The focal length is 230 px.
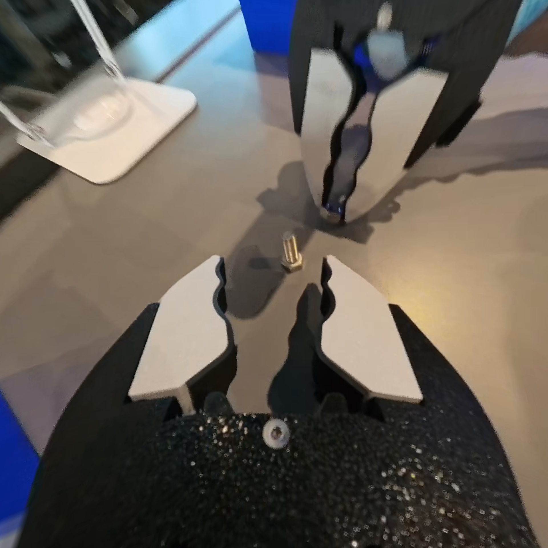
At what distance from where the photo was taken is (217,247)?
0.193m

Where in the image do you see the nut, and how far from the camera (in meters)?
(332, 211), 0.173 meters

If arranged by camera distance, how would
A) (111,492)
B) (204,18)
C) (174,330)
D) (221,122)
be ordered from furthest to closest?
1. (204,18)
2. (221,122)
3. (174,330)
4. (111,492)

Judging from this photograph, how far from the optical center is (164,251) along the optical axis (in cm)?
19.9

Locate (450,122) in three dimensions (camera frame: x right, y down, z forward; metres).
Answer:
(0.083, -0.071, 0.108)

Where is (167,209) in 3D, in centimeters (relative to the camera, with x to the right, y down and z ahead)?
(-10.3, -6.2, 22.1)

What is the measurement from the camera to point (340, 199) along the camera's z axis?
0.194m

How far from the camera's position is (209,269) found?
0.363 ft

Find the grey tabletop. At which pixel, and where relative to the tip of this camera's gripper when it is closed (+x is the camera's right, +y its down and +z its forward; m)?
(118, 267), offset (-0.135, 0.003, 0.056)

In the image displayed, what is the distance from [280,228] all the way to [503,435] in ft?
0.584

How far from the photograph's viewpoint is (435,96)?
10.5 centimetres

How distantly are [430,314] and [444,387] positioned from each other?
9.7 centimetres

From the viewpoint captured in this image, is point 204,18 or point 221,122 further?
point 204,18

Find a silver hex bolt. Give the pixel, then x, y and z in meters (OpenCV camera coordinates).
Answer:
[290,254], at (0.012, -0.014, 0.161)

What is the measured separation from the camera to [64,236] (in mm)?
227

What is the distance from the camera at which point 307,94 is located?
13.2 cm

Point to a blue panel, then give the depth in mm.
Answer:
[267,23], 287 mm

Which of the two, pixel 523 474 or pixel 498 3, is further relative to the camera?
pixel 523 474

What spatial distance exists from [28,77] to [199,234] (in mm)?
3934

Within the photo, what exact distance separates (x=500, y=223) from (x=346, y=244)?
0.349 ft

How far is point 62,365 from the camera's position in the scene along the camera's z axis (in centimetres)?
16.8
